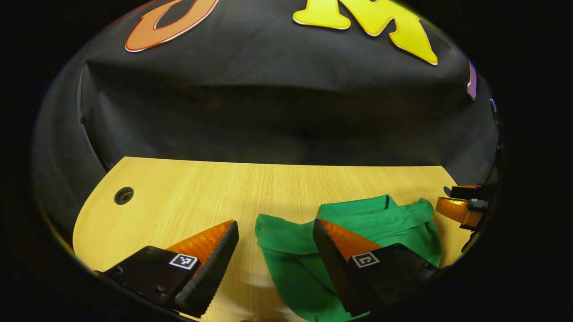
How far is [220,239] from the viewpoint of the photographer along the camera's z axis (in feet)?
0.31

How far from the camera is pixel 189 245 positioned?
0.07m

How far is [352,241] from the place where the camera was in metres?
0.09

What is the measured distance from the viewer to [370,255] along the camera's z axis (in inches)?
2.40

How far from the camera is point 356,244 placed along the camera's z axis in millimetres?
86

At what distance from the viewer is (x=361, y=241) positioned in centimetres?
8.9

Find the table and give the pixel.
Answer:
(188, 197)

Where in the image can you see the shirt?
(358,223)

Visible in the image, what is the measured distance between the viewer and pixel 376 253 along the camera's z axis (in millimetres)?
61
